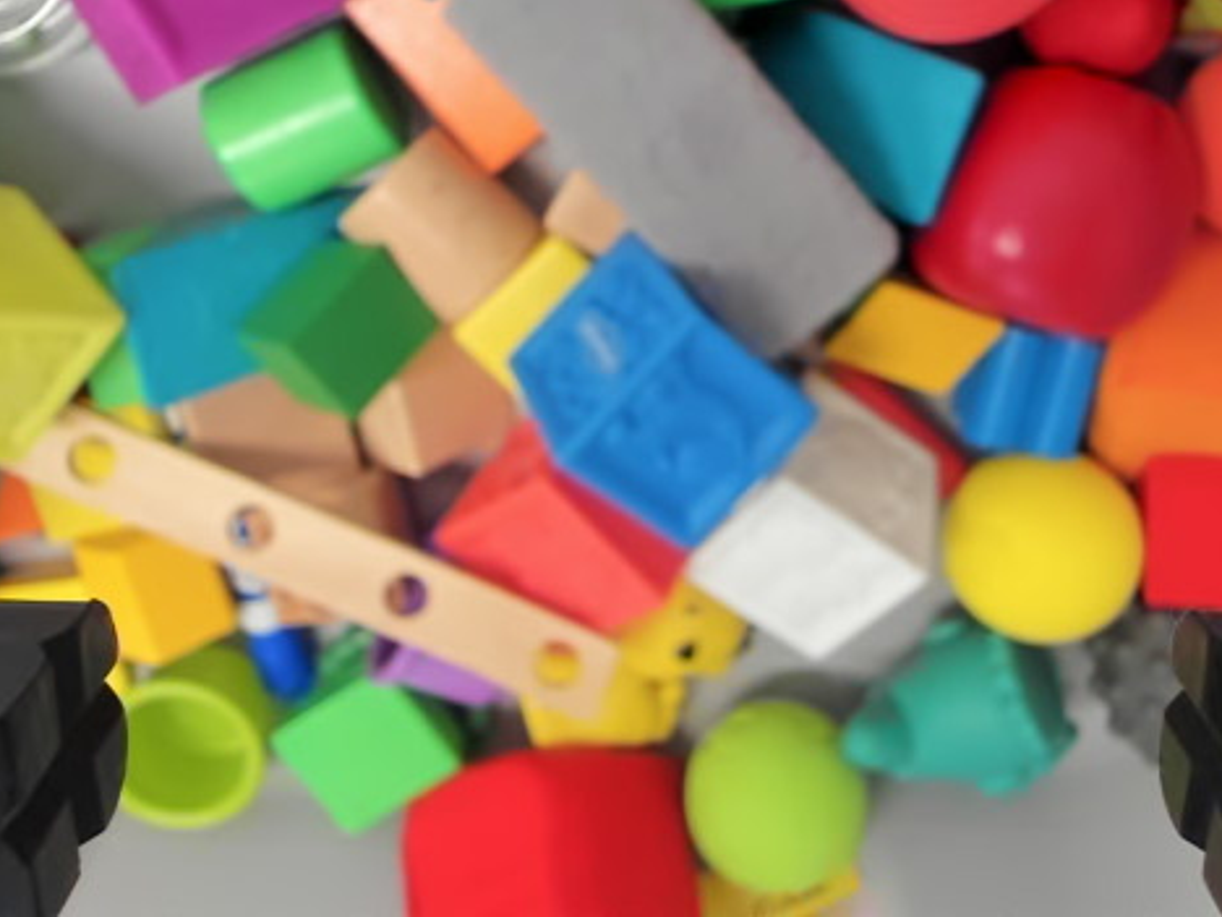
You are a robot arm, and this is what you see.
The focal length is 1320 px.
What's the minimum gripper opening that fits around the dark red rounded block at (1064, 225)?
A) 6.5 centimetres
B) 1.7 centimetres
C) 3.3 centimetres
-> A
Now find how far the dark red rounded block at (1064, 225) is from the green ball at (774, 800).
A) 37.1 centimetres
B) 21.0 centimetres
-> B
If you measured from the camera, would the dark red rounded block at (1064, 225) or the green ball at (774, 800) be closer?
A) the green ball
B) the dark red rounded block
-> B
